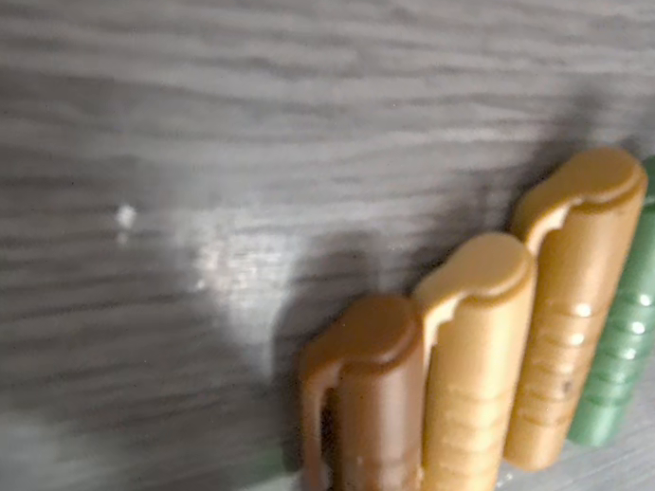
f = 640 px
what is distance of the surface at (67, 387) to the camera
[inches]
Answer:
2.7 in.
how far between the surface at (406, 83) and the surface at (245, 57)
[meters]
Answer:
0.020 m.
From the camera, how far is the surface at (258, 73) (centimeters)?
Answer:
6.1 cm.
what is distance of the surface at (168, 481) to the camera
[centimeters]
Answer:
8.6 cm.
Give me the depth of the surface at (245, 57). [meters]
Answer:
0.059 m.
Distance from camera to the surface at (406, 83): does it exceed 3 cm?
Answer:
Yes.
